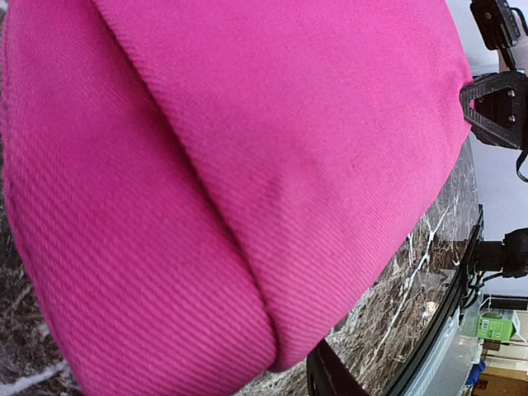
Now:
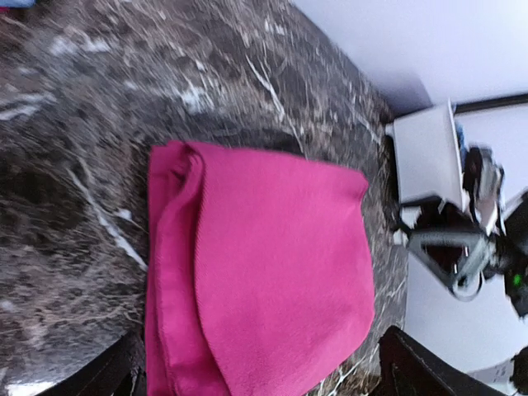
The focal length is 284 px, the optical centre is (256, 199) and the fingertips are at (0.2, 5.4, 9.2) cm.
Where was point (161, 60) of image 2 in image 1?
out of view
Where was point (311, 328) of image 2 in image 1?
[377, 85]
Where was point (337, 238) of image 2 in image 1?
out of view
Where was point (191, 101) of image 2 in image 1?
out of view
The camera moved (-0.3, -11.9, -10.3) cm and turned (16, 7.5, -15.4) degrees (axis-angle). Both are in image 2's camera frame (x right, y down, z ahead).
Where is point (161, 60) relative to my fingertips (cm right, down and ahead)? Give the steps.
Match in image 1: out of view, so can't triangulate
Depth ≈ 20.1 cm
Right of the camera ≈ -7.7 cm
Down from the camera ≈ -11.2 cm
From the fingertips = (right, down, depth) - fingertips = (-7.7, -11.2, 20.1) - (0.2, 5.4, 9.2) = (-7.9, -16.6, 10.9) cm
Would the fingertips close on that exact spot? no
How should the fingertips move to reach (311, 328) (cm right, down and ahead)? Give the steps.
Match in image 1: (377, 85)
Lens distortion: too large to triangulate
Depth ≈ 22.8 cm
Right of the camera ≈ 4.8 cm
Down from the camera ≈ 11.4 cm
From the fingertips = (right, down, depth) - fingertips = (4.8, 11.4, 22.8) - (0.2, 5.4, 9.2) = (4.6, 6.0, 13.6) cm
Would the fingertips close on that exact spot? no
